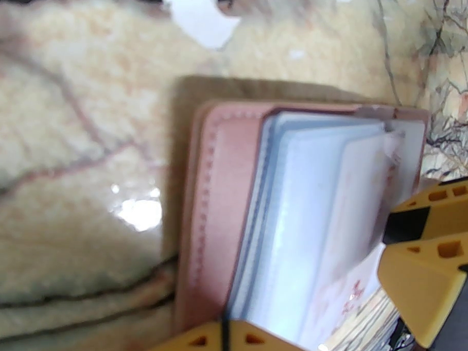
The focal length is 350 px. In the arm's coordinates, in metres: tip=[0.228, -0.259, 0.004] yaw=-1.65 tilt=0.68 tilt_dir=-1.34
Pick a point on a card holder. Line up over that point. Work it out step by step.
Card holder: at (214, 200)
Going straight down, the gripper lands at: (205, 322)
Gap right in the image ≈ -0.003 m
Gap up in the image ≈ 0.042 m
Image right, in the arm's axes = (cos(yaw), sin(yaw)) = (cos(-1.65), sin(-1.65)) = (-0.079, -0.997)
Image up, in the arm's axes = (-sin(yaw), cos(yaw)) = (0.997, -0.079)
Move = gap right × image right + gap up × image up = -0.003 × (-0.079, -0.997) + 0.042 × (0.997, -0.079) = (0.042, 0.000) m
Goal = tip + move = (0.228, -0.259) + (0.042, 0.000) = (0.270, -0.259) m
Distance to move = √(0.042² + 0.000²) = 0.042 m
Lined up before the move (within 0.02 m)? 0.042 ≥ 0.02, so no
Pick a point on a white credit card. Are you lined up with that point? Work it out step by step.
White credit card: at (362, 200)
Going straight down, the gripper lands at: (205, 322)
Gap right in the image ≈ 0.060 m
Gap up in the image ≈ 0.027 m
Image right, in the arm's axes = (cos(yaw), sin(yaw)) = (cos(-1.65), sin(-1.65)) = (-0.079, -0.997)
Image up, in the arm's axes = (-sin(yaw), cos(yaw)) = (0.997, -0.079)
Move = gap right × image right + gap up × image up = 0.060 × (-0.079, -0.997) + 0.027 × (0.997, -0.079) = (0.022, -0.062) m
Goal = tip + move = (0.228, -0.259) + (0.022, -0.062) = (0.250, -0.321) m
Distance to move = √(0.022² + (-0.062)²) = 0.066 m
Lined up (within 0.02 m)? 0.066 ≥ 0.02, so no
